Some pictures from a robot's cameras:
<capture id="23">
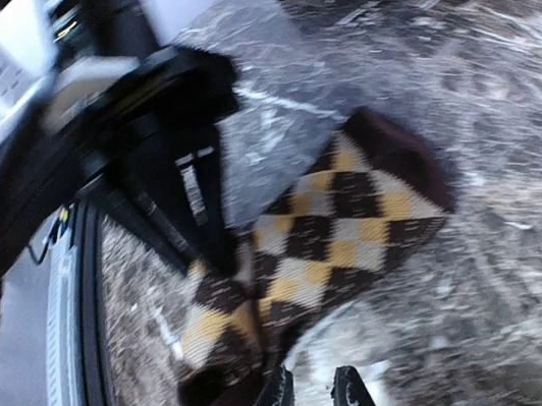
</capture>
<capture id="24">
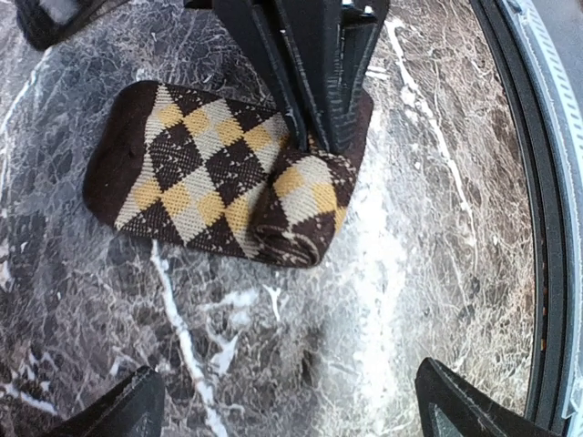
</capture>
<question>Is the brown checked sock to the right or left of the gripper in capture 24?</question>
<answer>left</answer>
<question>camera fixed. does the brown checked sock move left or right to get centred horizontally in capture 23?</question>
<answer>left</answer>
